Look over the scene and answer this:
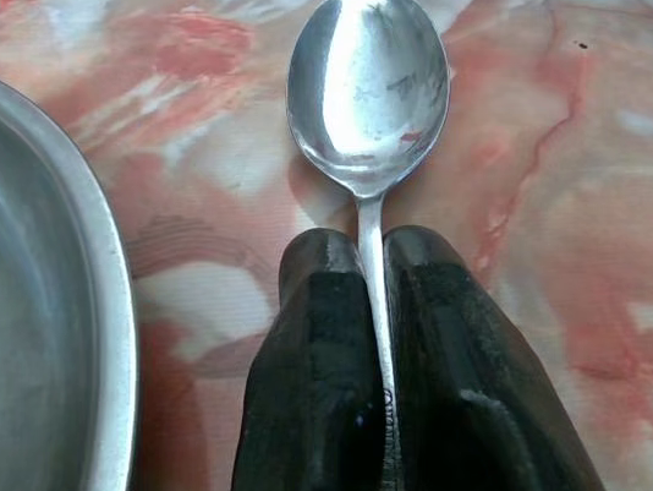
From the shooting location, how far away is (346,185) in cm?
11.3

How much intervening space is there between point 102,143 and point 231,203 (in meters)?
0.047

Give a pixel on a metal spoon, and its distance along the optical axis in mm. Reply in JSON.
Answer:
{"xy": [367, 75], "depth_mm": 118}

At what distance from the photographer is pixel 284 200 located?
11.5 cm

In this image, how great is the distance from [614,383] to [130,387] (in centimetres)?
8.6

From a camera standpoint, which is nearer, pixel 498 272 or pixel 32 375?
pixel 32 375

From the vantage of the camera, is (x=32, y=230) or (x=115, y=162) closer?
(x=32, y=230)

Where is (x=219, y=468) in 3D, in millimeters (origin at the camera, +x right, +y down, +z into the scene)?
(-18, 38, 82)

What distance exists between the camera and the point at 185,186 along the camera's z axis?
0.125 meters

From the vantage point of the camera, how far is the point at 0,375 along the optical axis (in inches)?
3.52

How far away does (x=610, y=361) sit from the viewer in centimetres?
9.5

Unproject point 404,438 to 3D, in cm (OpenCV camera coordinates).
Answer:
(1.1, 2.7, 6.9)

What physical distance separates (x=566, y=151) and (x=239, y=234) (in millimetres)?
88

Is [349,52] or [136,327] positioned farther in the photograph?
[349,52]

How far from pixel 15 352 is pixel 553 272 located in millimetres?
108

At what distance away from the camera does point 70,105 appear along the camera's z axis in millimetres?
146

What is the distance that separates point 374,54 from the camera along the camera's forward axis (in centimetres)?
11.8

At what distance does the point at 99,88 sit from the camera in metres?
0.149
